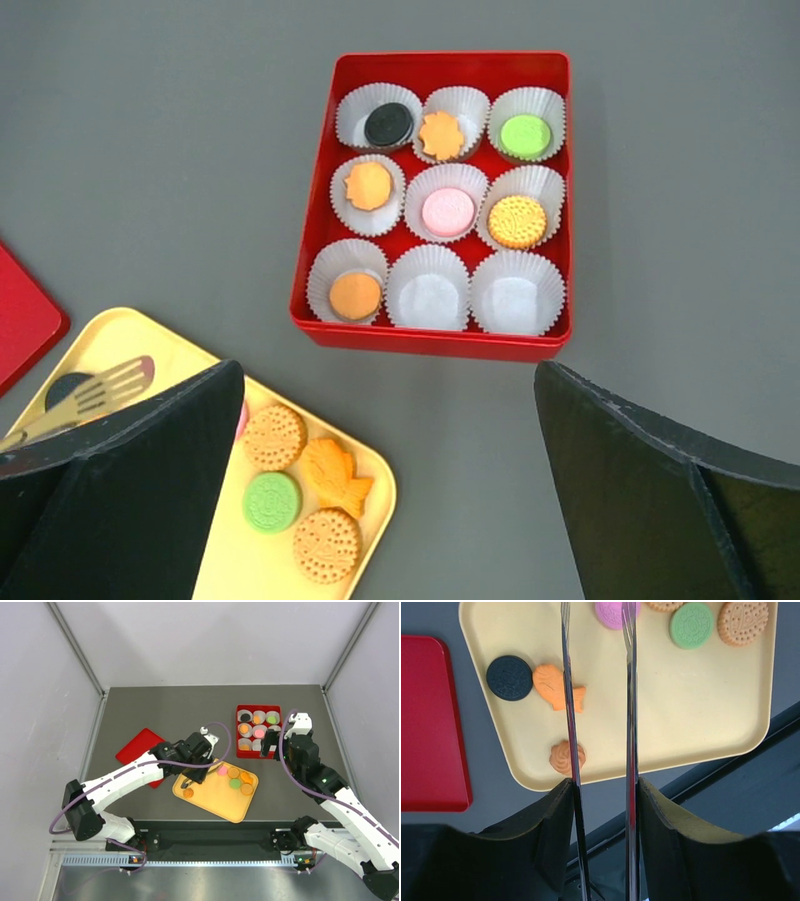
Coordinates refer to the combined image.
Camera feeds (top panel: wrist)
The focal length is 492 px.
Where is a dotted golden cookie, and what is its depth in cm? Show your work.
Position in the image: (516, 222)
Edges: (487, 222), (547, 222)
Apparent span = 547 − 487 = 60 px
True span ≈ 4.7 cm
Distance = focal length × true span ÷ apparent span = 492 × 4.7 ÷ 60 = 38.5 cm
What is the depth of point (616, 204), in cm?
41.0
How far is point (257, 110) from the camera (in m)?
0.493
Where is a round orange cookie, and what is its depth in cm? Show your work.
Position in the image: (355, 295)
Edges: (329, 296), (381, 296)
Apparent span = 381 − 329 = 52 px
True span ≈ 4.4 cm
Distance = focal length × true span ÷ apparent span = 492 × 4.4 ÷ 52 = 41.6 cm
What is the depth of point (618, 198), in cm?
41.1
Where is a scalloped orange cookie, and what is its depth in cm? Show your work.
Position in the image: (367, 186)
Edges: (351, 168), (385, 203)
Apparent span = √((385 − 351)² + (203 − 168)²) = 49 px
True span ≈ 4.2 cm
Distance = focal length × true span ÷ apparent span = 492 × 4.2 ÷ 49 = 42.2 cm
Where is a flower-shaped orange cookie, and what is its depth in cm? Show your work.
Position in the image: (440, 134)
Edges: (422, 142), (459, 130)
Apparent span = √((459 − 422)² + (142 − 130)²) = 39 px
True span ≈ 3.6 cm
Distance = focal length × true span ÷ apparent span = 492 × 3.6 ÷ 39 = 45.4 cm
